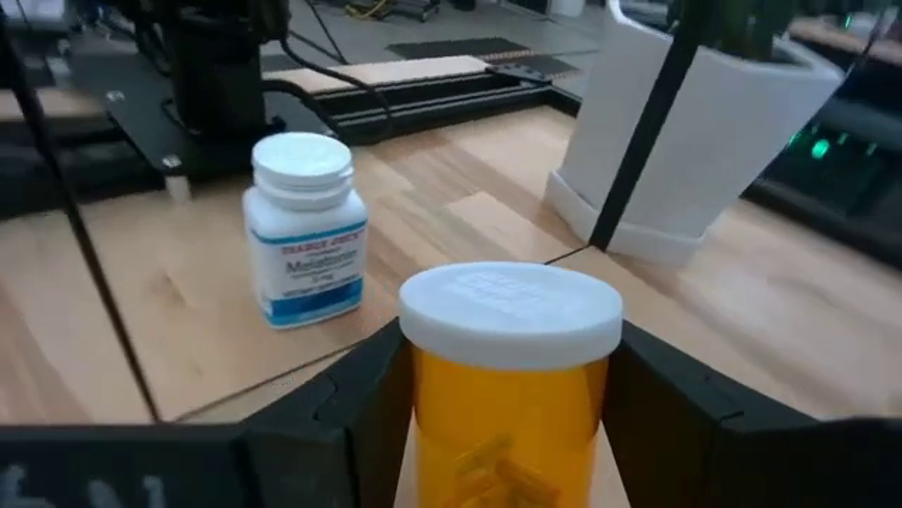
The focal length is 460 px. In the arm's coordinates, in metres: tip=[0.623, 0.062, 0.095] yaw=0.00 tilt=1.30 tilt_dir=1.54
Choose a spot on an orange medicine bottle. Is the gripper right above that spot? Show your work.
Orange medicine bottle: pixel (506, 388)
Spot straight below the gripper: (500, 334)
Offset right in the picture ≈ -0.003 m
Offset up in the picture ≈ -0.027 m
Picture right, in the arm's axes = (cos(yaw), sin(yaw)) = (cos(0.00), sin(0.00)) = (1.000, 0.000)
Picture up, in the arm's axes = (-sin(yaw), cos(yaw)) = (0.000, 1.000)
Move = offset right × picture right + offset up × picture up = -0.003 × (1.000, 0.000) + (-0.027) × (0.000, 1.000) = (-0.003, -0.027) m
Goal = tip + move = (0.623, 0.062) + (-0.003, -0.027) = (0.620, 0.035) m
Distance to move = √((-0.003)² + (-0.027)²) = 0.027 m
Lined up (within 0.02 m)? 0.027 ≥ 0.02, so no
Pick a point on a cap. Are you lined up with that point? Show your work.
Cap: pixel (510, 318)
Spot straight below the gripper: (500, 334)
Offset right in the picture ≈ -0.003 m
Offset up in the picture ≈ -0.017 m (as if seen from straight overhead; perspective puts the point's pixel above the landing spot)
Picture right, in the arm's axes = (cos(yaw), sin(yaw)) = (cos(0.00), sin(0.00)) = (1.000, 0.000)
Picture up, in the arm's axes = (-sin(yaw), cos(yaw)) = (0.000, 1.000)
Move = offset right × picture right + offset up × picture up = -0.003 × (1.000, 0.000) + (-0.017) × (0.000, 1.000) = (-0.003, -0.017) m
Goal = tip + move = (0.623, 0.062) + (-0.003, -0.017) = (0.620, 0.045) m
Distance to move = √((-0.003)² + (-0.017)²) = 0.017 m
Lined up (within 0.02 m)? 0.017 < 0.02, so yes
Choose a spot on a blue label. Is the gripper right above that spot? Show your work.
Blue label: pixel (314, 304)
Spot straight below the gripper: (500, 334)
Offset right in the picture ≈ -0.070 m
Offset up in the picture ≈ 0.084 m
Picture right, in the arm's axes = (cos(yaw), sin(yaw)) = (cos(0.00), sin(0.00)) = (1.000, 0.000)
Picture up, in the arm's axes = (-sin(yaw), cos(yaw)) = (0.000, 1.000)
Move = offset right × picture right + offset up × picture up = -0.070 × (1.000, 0.000) + 0.084 × (0.000, 1.000) = (-0.070, 0.084) m
Goal = tip + move = (0.623, 0.062) + (-0.070, 0.084) = (0.553, 0.146) m
Distance to move = √((-0.070)² + 0.084²) = 0.109 m
Lined up (within 0.02 m)? 0.109 ≥ 0.02, so no
